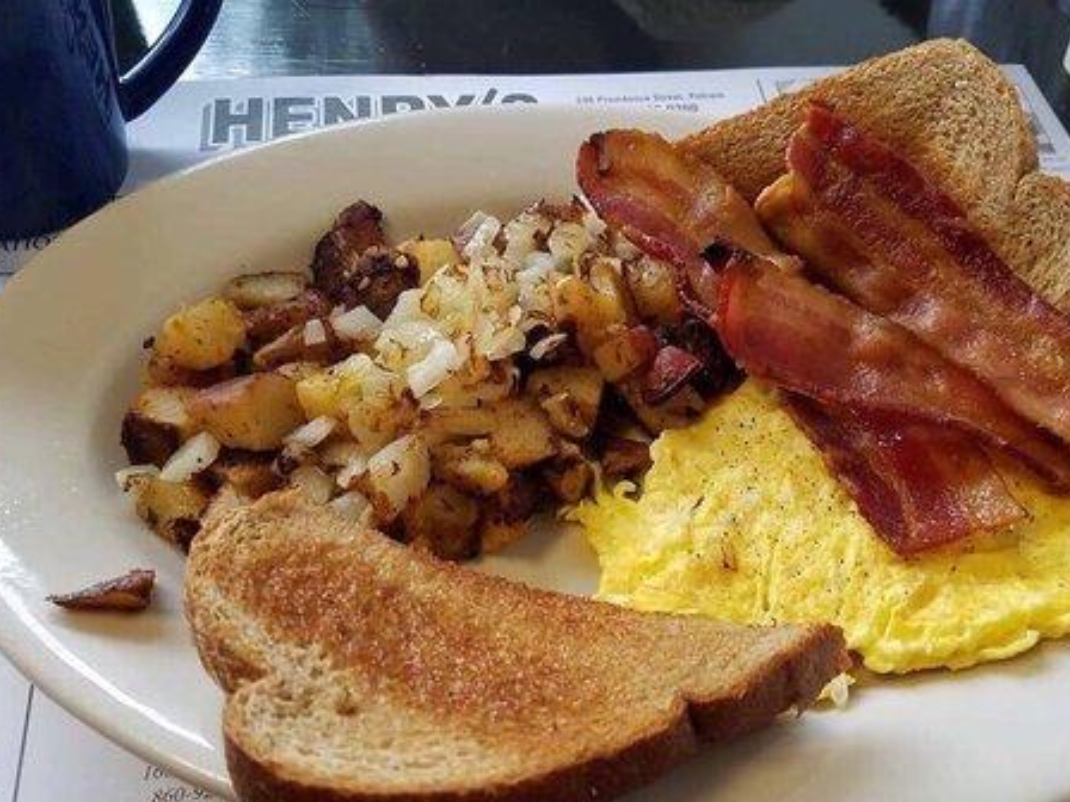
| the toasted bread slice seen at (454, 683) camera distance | 31cm |
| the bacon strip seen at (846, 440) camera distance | 37cm |
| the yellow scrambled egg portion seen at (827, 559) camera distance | 35cm |
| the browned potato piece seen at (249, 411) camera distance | 36cm |
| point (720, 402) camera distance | 39cm |
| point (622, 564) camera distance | 36cm |
